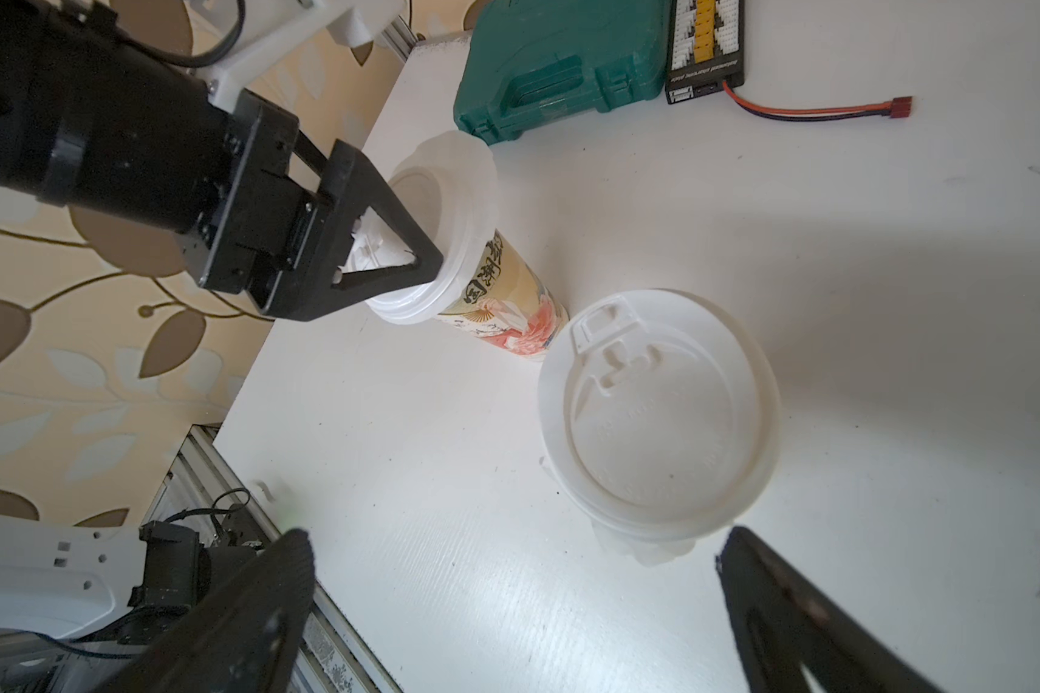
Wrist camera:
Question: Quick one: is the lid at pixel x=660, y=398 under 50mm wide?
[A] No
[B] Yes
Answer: [A]

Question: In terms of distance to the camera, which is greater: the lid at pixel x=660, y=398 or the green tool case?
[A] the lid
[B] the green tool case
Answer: [B]

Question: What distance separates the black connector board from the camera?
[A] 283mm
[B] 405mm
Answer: [B]

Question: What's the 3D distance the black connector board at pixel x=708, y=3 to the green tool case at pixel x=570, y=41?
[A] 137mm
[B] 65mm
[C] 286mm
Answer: [A]

